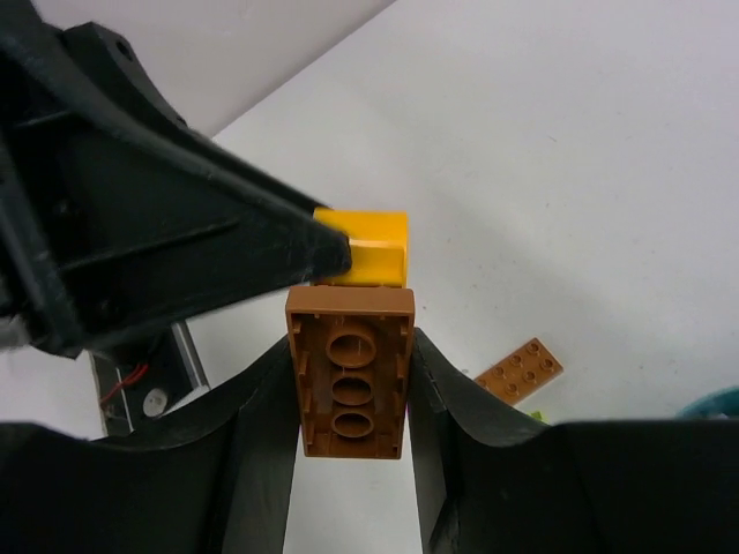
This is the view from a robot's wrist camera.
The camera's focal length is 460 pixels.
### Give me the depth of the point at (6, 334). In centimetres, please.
Approximately 12.5 centimetres.

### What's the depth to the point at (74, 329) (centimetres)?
Somewhere near 13.0 centimetres.

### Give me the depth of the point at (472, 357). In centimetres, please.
Looks like 37.2 centimetres.

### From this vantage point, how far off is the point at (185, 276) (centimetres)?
I'd estimate 14.4 centimetres.

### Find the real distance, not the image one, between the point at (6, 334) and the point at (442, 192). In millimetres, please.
Somewhere around 400 millimetres.

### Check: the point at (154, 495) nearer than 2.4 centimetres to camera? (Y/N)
N.

